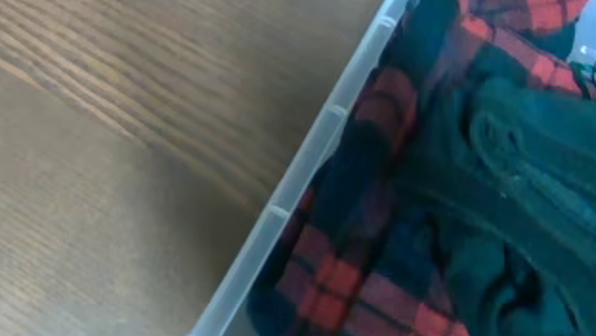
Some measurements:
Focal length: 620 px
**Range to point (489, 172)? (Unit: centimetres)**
Approx. 24.6 cm

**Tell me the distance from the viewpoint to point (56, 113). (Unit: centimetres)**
Approx. 36.1 cm

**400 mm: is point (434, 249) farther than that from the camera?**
No

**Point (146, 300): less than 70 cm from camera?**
Yes

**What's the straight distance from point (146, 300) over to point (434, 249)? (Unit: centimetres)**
Approx. 16.6 cm

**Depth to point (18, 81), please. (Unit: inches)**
Approx. 14.2 in

